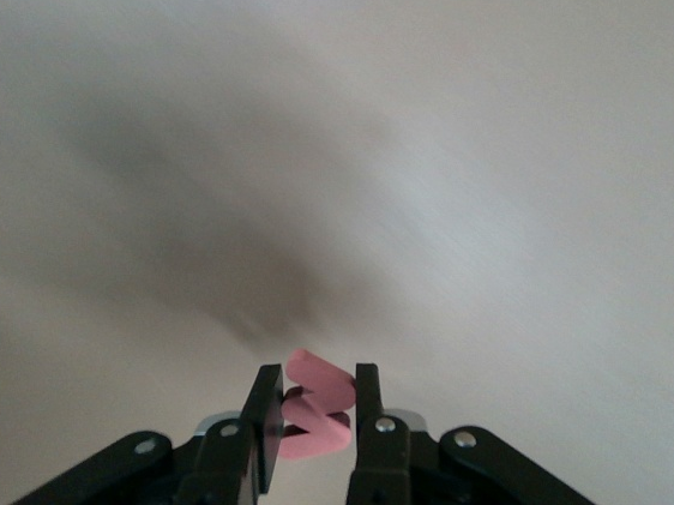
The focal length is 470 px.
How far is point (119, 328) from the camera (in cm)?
20.8
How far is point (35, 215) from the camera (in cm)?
20.1
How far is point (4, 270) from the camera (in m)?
0.20
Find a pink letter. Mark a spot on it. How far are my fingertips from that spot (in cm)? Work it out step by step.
Where the fingertips would meet: at (318, 388), depth ≈ 16.4 cm
Pink letter: at (324, 419), depth ≈ 14.3 cm
Forward = object depth - fingertip depth = 14.3 - 16.4 = -2.1 cm
Right of the fingertips ≈ 0.3 cm
Down from the fingertips ≈ 0.2 cm
Total distance = √(forward² + right² + down²) = √((-2.1)² + 0.3² + 0.2²) = 2.1 cm
